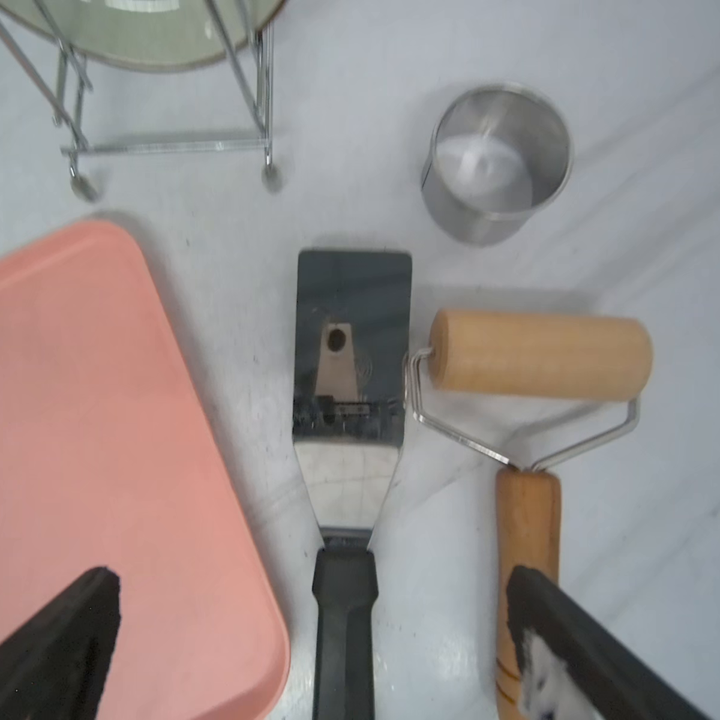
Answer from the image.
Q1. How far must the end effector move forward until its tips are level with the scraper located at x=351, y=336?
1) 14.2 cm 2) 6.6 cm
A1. 1)

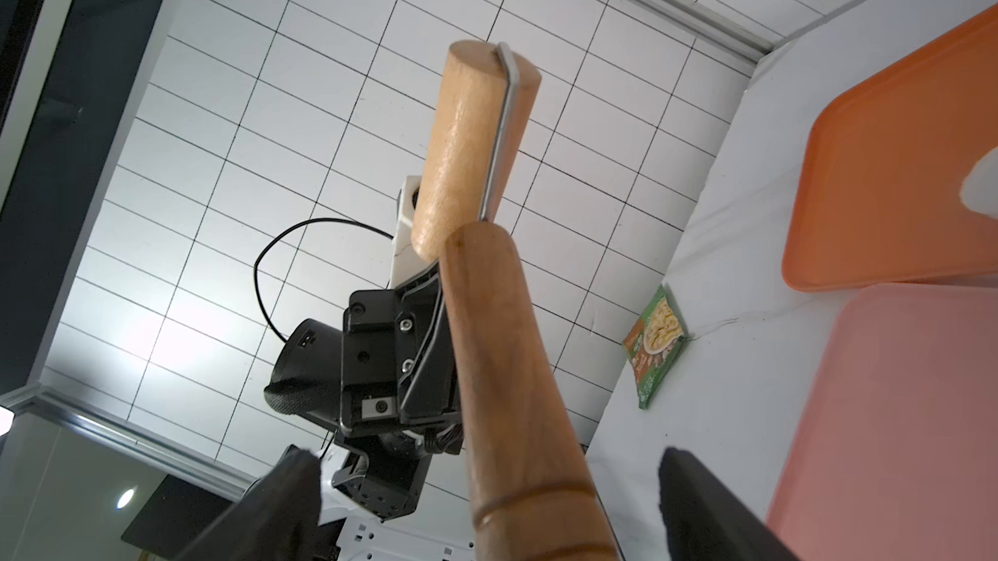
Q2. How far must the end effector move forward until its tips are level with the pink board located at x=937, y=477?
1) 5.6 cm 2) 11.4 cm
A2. 2)

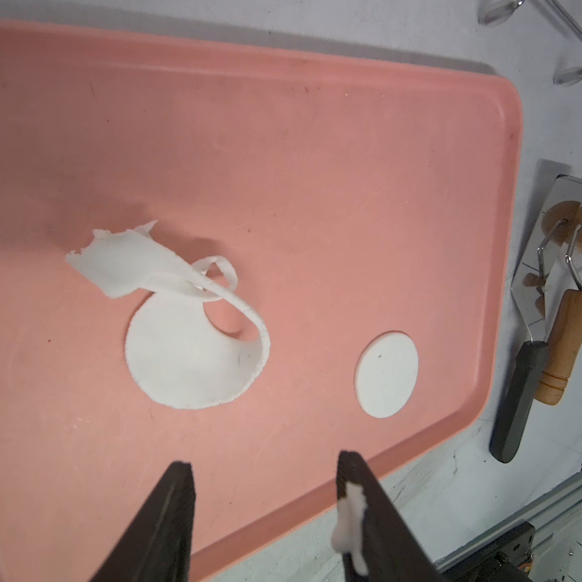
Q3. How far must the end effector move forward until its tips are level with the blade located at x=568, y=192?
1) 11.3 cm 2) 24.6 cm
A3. 2)

